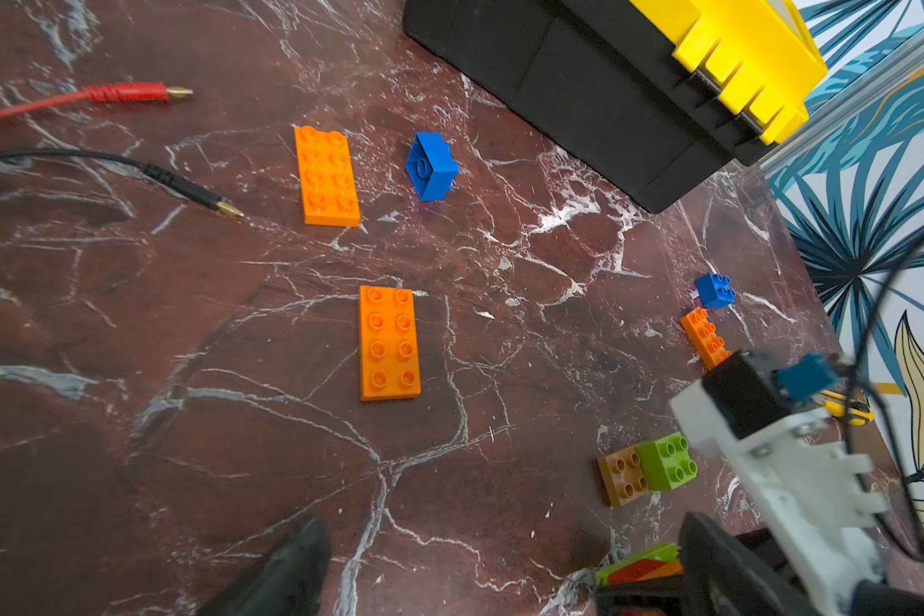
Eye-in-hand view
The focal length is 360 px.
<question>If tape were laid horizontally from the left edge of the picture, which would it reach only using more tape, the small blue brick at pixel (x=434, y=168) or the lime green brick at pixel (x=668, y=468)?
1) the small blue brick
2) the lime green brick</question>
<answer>2</answer>
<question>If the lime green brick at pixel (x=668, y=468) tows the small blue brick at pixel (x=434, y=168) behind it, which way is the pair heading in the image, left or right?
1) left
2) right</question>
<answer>2</answer>
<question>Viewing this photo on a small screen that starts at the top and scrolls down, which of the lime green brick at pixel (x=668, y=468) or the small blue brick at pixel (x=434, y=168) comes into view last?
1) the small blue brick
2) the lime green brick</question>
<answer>2</answer>
